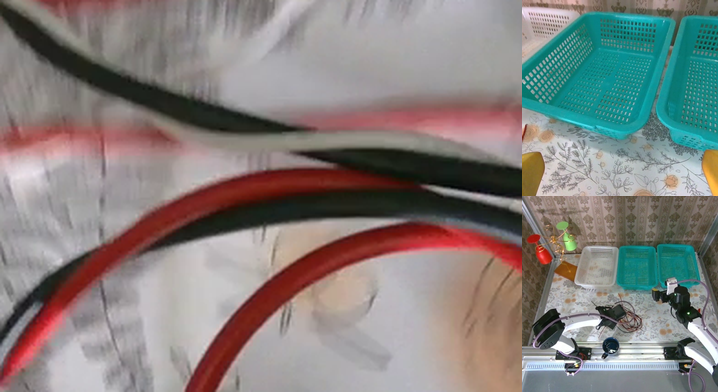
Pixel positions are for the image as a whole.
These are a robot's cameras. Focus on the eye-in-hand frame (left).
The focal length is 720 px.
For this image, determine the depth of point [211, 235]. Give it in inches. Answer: 4.5 inches or so.
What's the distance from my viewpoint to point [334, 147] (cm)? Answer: It's about 11.2 centimeters away.
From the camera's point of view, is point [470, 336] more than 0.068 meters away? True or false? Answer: true
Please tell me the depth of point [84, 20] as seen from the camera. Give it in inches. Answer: Approximately 4.6 inches.
